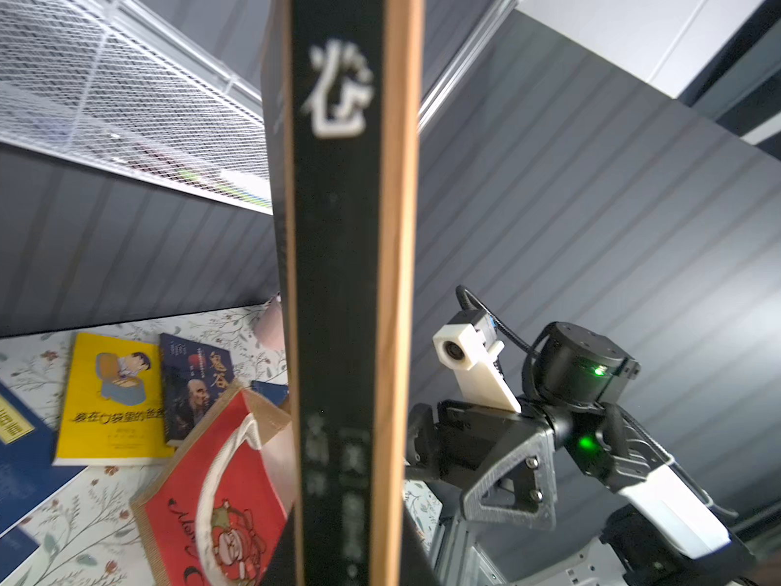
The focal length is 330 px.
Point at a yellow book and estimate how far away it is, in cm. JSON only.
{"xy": [113, 411], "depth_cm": 48.4}
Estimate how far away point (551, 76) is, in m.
0.71
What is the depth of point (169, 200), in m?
0.53
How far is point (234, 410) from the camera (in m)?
0.37
